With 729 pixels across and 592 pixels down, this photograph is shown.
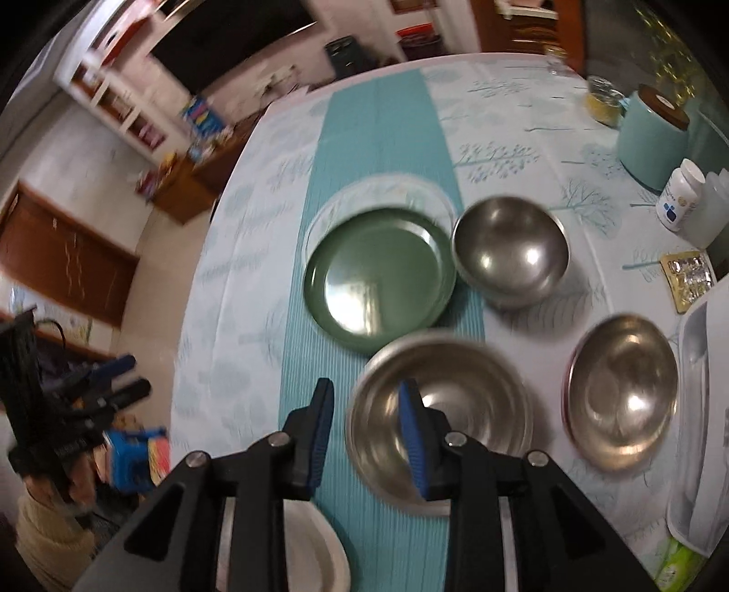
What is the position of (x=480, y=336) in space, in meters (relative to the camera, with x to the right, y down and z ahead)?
(0.110, 0.021, 0.251)

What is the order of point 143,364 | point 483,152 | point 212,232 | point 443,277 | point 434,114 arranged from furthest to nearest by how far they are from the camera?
1. point 143,364
2. point 212,232
3. point 434,114
4. point 483,152
5. point 443,277

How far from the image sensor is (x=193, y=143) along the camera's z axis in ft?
5.441

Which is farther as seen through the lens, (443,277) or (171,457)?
(171,457)

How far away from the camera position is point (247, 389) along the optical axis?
13.01 inches

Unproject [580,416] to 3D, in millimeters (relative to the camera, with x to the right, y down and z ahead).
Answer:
(163, 77, 154)

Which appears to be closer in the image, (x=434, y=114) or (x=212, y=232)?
(x=434, y=114)

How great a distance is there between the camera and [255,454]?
70mm

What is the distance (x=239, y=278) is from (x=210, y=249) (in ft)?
0.466

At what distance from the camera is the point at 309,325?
0.326m

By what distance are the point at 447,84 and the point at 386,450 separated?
0.624m

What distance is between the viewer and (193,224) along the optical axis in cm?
204.6

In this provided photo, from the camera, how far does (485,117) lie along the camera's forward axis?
1.112 feet

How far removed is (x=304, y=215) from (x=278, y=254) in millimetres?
71

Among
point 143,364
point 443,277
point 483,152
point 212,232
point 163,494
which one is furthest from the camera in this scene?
point 143,364

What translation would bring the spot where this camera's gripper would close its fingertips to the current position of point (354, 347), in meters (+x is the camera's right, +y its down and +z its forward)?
(-0.013, -0.003, 0.152)

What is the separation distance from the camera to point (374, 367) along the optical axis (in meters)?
0.228

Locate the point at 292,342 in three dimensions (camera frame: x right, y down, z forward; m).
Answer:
(-0.089, 0.034, 0.327)

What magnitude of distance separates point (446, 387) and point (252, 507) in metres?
0.215

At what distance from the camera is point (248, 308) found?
374 millimetres

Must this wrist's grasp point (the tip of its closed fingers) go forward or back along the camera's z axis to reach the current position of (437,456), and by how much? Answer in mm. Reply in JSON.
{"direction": "back", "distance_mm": 55}

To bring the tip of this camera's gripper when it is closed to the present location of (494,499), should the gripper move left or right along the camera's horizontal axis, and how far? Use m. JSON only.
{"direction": "right", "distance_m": 0.030}

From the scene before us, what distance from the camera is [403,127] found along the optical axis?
38.9 cm

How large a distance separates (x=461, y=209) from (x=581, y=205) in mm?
159

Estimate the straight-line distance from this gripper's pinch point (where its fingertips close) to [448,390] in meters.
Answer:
0.137

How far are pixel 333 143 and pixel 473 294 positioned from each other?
0.378 meters

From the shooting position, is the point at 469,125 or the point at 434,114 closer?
the point at 469,125
